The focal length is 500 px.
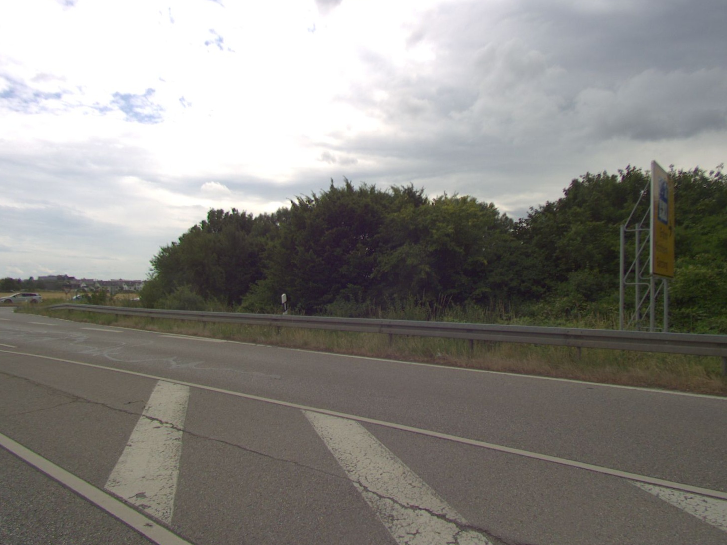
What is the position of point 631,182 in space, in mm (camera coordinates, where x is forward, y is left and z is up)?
(20235, -10419, 3427)

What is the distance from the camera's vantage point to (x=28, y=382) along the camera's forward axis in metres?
7.61

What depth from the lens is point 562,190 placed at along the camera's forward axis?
23.3 m

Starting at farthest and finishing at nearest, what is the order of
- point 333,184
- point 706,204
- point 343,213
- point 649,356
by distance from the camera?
point 333,184 → point 343,213 → point 706,204 → point 649,356

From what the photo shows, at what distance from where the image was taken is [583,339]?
8.66 metres

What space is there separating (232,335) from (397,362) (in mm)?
6454

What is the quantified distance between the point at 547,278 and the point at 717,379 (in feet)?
40.6

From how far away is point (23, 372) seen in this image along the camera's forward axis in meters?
8.70

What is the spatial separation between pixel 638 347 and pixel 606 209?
13307 millimetres

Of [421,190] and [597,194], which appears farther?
[421,190]

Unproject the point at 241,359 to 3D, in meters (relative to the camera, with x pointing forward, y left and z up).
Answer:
(10.20, 2.55, -1.77)

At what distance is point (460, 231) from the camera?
74.0ft

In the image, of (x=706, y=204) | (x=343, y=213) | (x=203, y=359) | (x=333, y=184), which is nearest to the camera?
(x=203, y=359)

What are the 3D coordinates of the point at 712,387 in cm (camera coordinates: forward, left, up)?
(711, -476, -153)

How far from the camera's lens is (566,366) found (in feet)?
27.8

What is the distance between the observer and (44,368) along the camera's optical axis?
9048 millimetres

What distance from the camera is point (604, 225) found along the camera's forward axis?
19199 mm

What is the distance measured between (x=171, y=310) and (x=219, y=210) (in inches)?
1045

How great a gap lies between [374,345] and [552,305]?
9.09 m

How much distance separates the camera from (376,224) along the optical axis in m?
22.9

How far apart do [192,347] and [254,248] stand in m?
22.9

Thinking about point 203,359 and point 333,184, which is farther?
point 333,184

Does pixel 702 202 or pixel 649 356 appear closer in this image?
pixel 649 356
